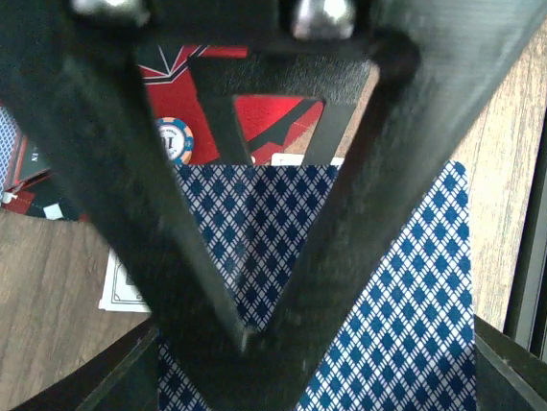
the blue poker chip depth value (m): 0.272
